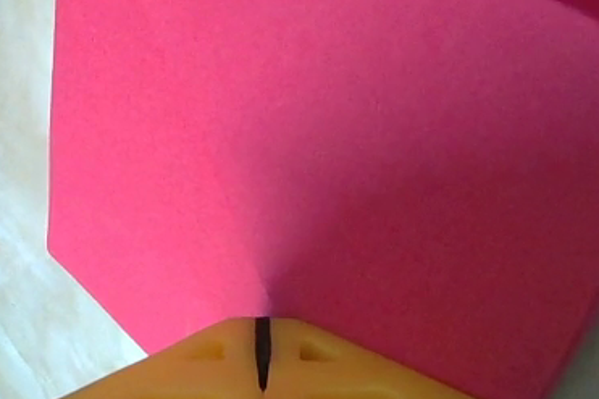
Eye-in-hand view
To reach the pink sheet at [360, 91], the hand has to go right.
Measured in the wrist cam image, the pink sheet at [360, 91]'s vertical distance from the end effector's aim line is 4 centimetres up.
